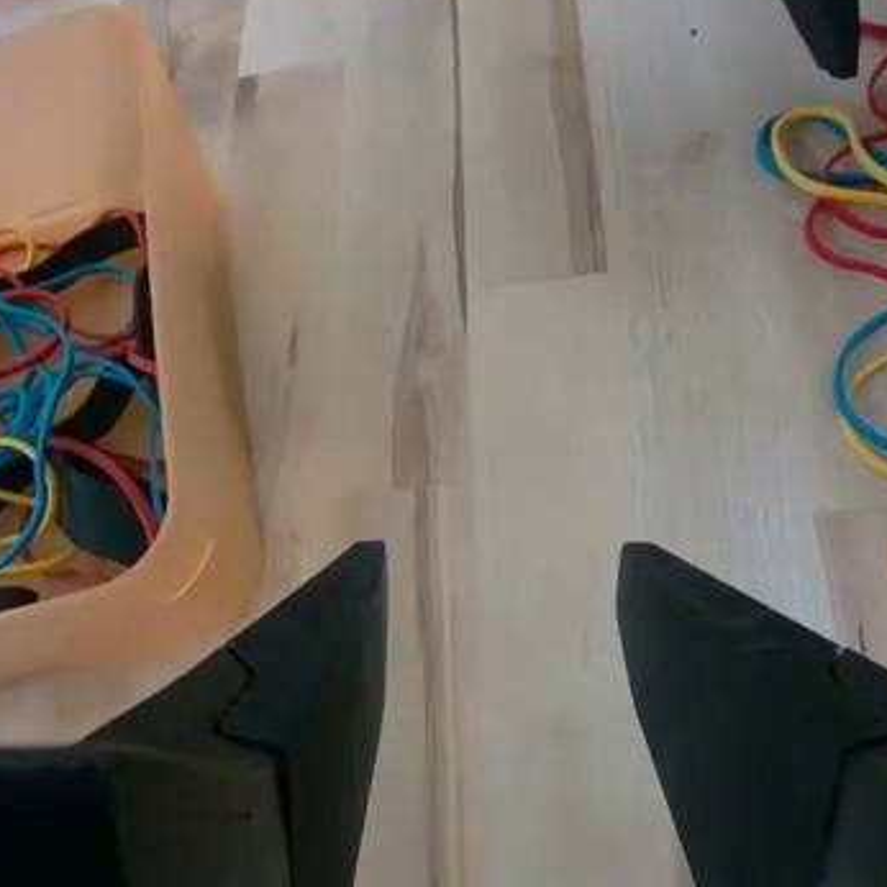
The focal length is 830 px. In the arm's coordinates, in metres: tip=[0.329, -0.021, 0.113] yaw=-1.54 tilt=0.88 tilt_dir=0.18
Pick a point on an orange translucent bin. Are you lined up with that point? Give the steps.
Orange translucent bin: at (32, 134)
Going straight down, the gripper lands at: (556, 721)
Error right in the image ≈ -0.154 m
Error up in the image ≈ 0.184 m
Image right, in the arm's axes = (cos(yaw), sin(yaw)) = (cos(-1.54), sin(-1.54)) = (0.031, -1.000)
Image up, in the arm's axes = (-sin(yaw), cos(yaw)) = (1.000, 0.031)
Move = error right × image right + error up × image up = -0.154 × (0.031, -1.000) + 0.184 × (1.000, 0.031) = (0.179, 0.160) m
Target = tip + move = (0.329, -0.021) + (0.179, 0.160) = (0.508, 0.139) m
Distance to move = √(0.179² + 0.160²) = 0.240 m
Lined up (within 0.02 m)? 0.240 ≥ 0.02, so no
